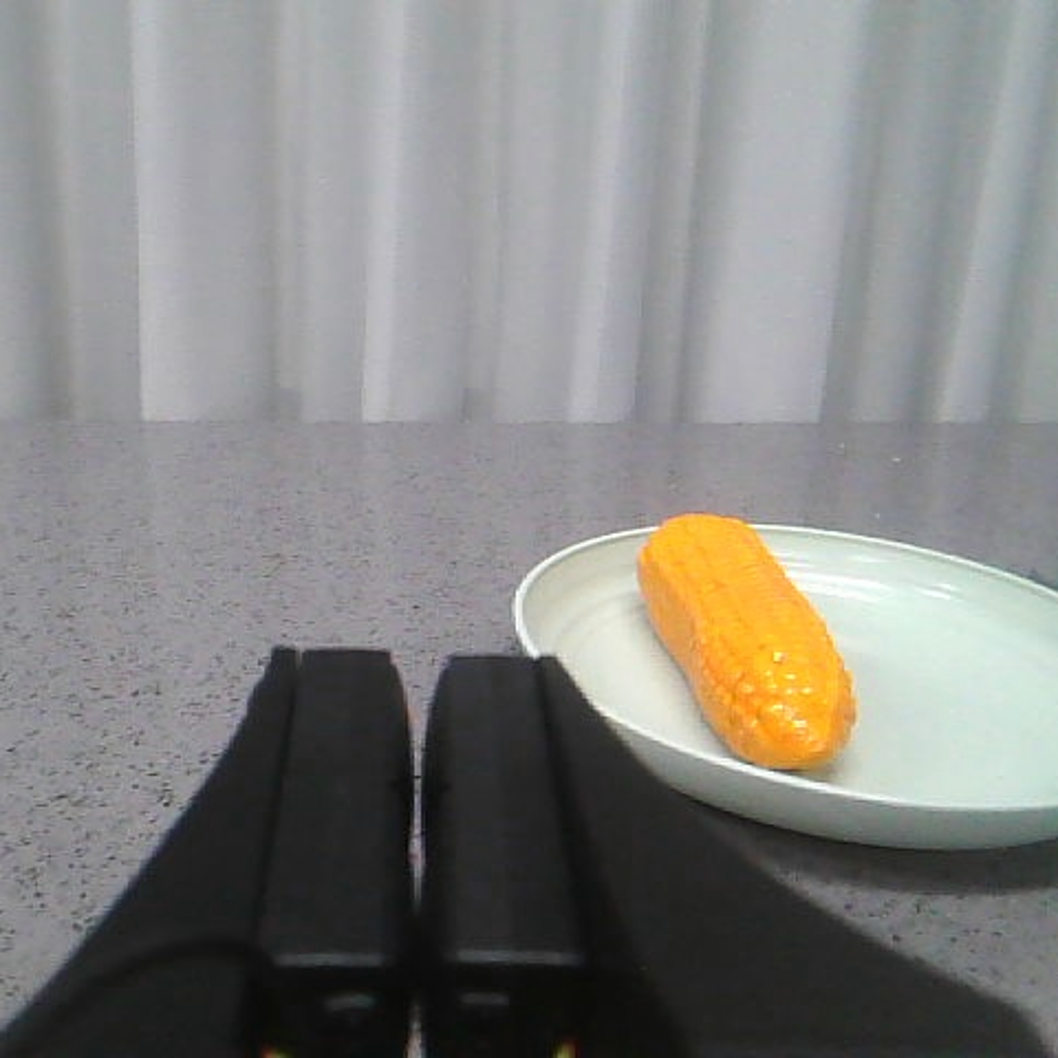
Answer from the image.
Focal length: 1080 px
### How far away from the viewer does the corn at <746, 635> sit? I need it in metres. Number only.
0.321

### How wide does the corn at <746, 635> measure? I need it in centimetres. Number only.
4.4

